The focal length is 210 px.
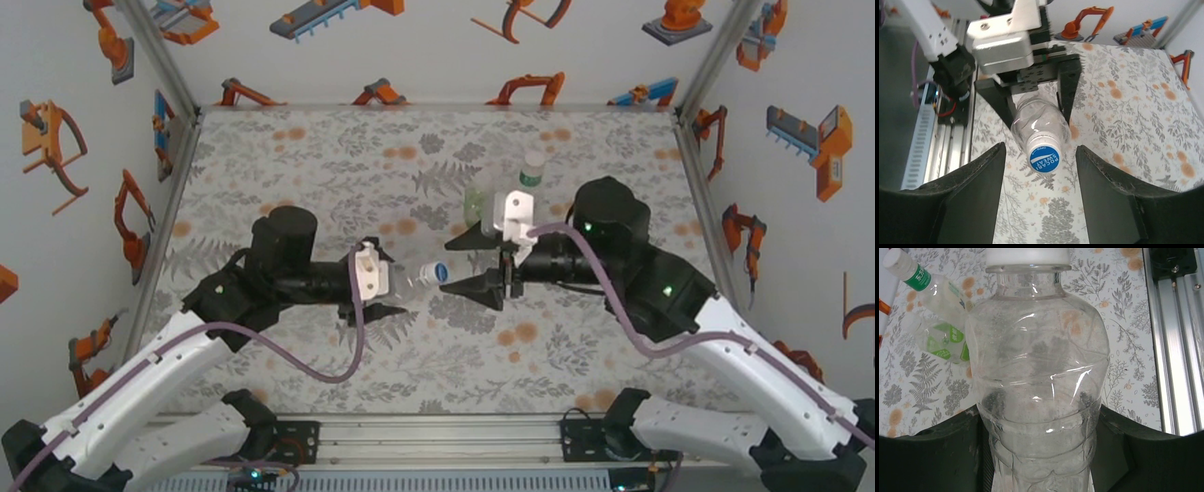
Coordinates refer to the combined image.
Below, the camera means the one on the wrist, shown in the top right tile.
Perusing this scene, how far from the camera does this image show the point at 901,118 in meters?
0.512

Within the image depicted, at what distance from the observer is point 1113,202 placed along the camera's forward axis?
0.073 m

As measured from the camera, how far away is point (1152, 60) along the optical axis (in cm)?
79.0

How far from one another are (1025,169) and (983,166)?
0.409 m

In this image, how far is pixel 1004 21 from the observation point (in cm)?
15.3

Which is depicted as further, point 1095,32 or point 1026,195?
point 1095,32

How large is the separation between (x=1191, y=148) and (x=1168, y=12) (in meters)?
0.507

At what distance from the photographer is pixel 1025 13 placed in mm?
142

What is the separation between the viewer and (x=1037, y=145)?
0.555ft

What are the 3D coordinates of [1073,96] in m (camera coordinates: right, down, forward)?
(0.036, -0.029, 0.240)

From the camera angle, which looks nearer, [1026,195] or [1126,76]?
[1026,195]

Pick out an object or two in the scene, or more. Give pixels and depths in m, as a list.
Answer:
- blue cap [1045, 158]: 0.172 m

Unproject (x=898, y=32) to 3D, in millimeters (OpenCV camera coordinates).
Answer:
(-440, -275, 648)

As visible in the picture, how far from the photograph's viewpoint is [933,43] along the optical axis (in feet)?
1.343

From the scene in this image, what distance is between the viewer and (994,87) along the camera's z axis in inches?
8.16

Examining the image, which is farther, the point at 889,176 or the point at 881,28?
the point at 881,28

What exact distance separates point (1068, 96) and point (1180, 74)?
76.7cm

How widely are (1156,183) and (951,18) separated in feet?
2.681
